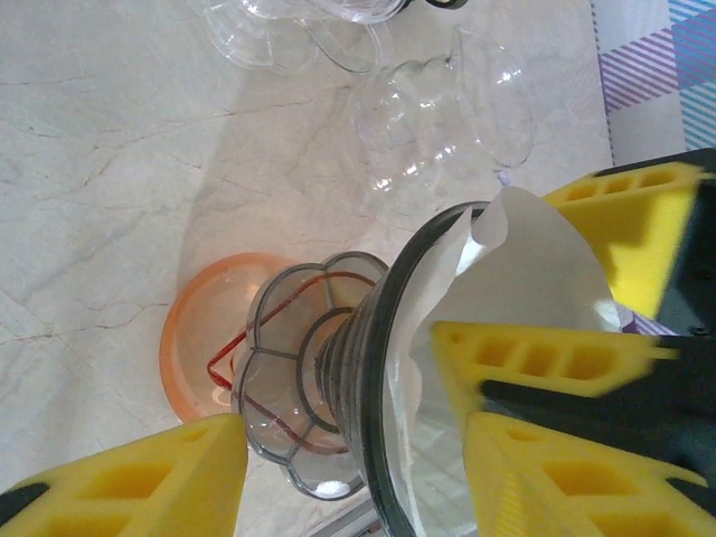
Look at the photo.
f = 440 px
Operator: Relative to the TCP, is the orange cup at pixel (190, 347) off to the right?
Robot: No.
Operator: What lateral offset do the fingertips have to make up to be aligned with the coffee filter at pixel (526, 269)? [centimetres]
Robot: Close to 5.0 centimetres right.
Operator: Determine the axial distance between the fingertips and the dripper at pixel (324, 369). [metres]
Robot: Close to 0.053 metres.
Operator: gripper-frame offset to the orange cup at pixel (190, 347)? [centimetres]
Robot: It's 8.3 centimetres left, 6.3 centimetres down and 11.8 centimetres forward.
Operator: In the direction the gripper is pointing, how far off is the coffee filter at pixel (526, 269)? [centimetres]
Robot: Around 4.5 centimetres forward.
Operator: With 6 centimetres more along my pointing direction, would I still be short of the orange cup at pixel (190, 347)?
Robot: Yes.
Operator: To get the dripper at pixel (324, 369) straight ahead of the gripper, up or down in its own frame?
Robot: In gripper coordinates, the vertical direction toward the dripper at pixel (324, 369) is down.
